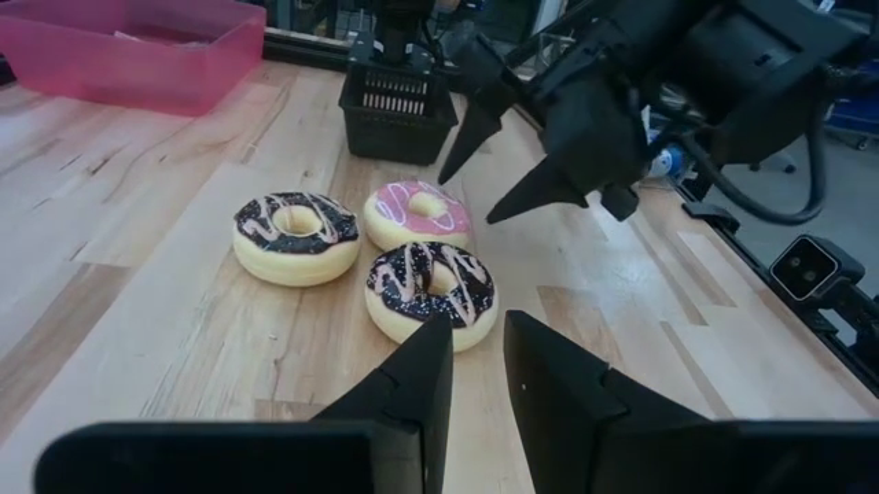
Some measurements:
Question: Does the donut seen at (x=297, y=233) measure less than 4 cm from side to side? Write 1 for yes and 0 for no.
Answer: 0

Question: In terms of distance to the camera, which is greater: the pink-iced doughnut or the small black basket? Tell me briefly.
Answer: Probably the small black basket.

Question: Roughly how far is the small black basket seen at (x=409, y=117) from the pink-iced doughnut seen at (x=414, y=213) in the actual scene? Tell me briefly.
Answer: 12.2 cm or so.

